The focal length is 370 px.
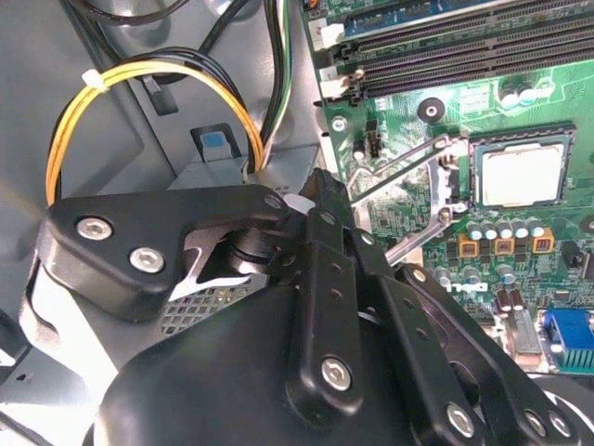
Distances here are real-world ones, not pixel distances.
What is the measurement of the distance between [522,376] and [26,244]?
0.176 metres

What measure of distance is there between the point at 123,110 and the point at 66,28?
4.6 cm

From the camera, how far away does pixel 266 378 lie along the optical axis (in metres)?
0.066

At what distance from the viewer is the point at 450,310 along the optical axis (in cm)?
11.1

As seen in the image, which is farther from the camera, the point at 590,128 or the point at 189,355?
the point at 590,128

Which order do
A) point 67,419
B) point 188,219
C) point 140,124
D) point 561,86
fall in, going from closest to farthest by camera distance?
point 188,219, point 67,419, point 561,86, point 140,124

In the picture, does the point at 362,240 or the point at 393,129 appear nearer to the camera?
the point at 362,240

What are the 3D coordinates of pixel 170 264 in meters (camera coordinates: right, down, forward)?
(-0.026, 0.009, 0.076)

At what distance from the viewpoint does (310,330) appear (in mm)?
71

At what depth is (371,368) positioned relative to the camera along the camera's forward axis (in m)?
0.079

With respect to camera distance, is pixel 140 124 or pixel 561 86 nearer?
pixel 561 86

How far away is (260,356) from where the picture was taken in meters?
0.070

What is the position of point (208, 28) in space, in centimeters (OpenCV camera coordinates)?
(-4.3, -9.3, 17.8)

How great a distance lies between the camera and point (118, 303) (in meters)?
0.070

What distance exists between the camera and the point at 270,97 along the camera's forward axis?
193 mm

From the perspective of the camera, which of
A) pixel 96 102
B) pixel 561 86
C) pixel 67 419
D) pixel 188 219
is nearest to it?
pixel 188 219

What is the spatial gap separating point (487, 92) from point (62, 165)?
0.619 feet

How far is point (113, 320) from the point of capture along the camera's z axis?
0.236 ft

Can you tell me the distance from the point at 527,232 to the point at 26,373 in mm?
229

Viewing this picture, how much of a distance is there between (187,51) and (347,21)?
0.062 m

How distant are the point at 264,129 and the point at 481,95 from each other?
9.9cm

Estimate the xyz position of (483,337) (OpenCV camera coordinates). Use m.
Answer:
(0.053, 0.033, 0.103)

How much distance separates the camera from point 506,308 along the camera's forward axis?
0.220 m
